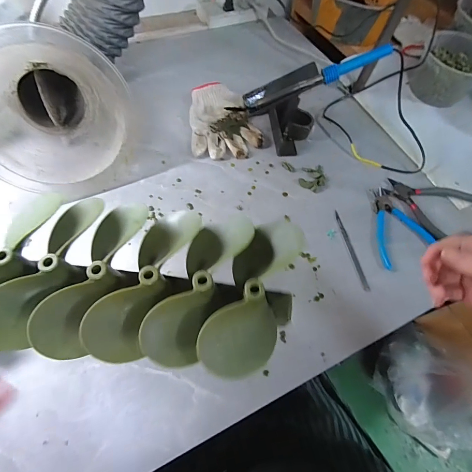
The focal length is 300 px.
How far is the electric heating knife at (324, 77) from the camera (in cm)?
51.6
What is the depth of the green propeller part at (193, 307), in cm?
30.2
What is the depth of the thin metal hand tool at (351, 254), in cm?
47.4
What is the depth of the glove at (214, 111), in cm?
58.8
